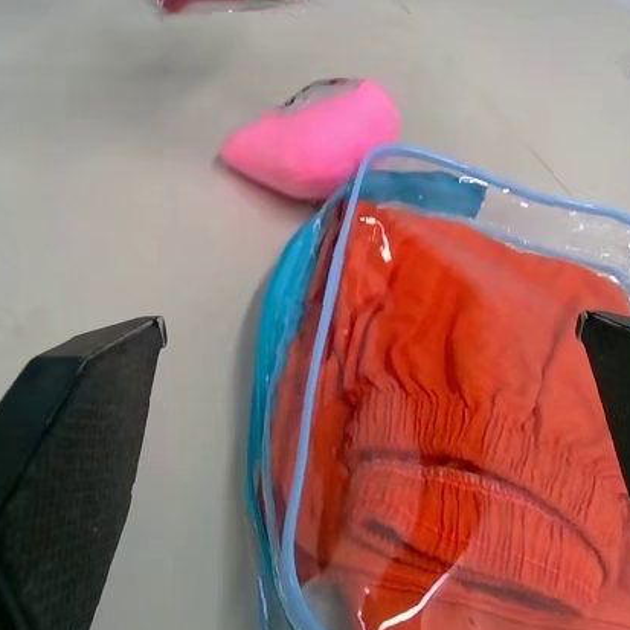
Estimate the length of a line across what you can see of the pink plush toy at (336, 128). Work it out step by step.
Real span ≈ 8.3 cm
Endpoints: (255, 180), (388, 96)
Apparent span = √((388 - 255)² + (180 - 96)²) = 157 px
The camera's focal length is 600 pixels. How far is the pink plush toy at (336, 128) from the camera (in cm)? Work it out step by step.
Depth = focal length · real span / apparent span = 600 · 8.3 / 157 = 31.7 cm
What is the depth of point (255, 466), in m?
0.21
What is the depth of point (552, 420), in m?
0.23
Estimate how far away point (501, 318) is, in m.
0.26
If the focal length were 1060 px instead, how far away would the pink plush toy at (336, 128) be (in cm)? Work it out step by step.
Depth = focal length · real span / apparent span = 1060 · 8.3 / 157 = 56.0 cm
